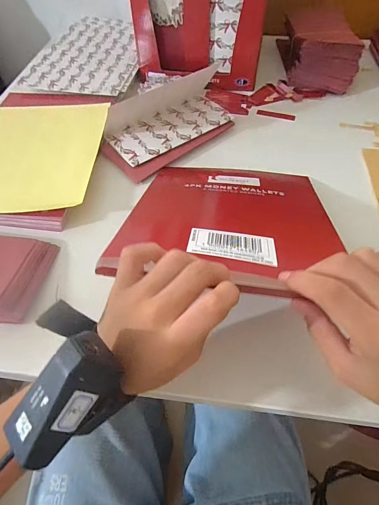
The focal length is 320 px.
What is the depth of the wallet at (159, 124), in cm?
45.9
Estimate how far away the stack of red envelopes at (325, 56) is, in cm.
55.4
